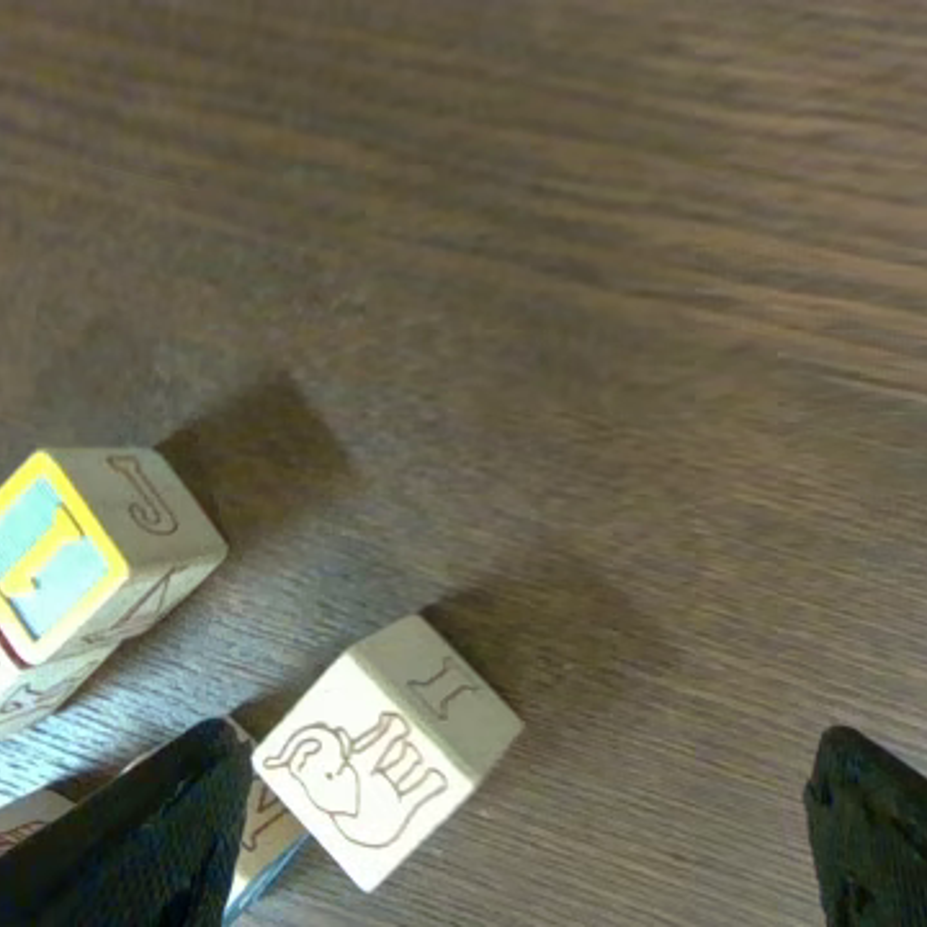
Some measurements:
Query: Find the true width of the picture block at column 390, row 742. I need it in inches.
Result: Around 1.5 inches.
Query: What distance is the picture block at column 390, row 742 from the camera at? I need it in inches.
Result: Around 5.3 inches.
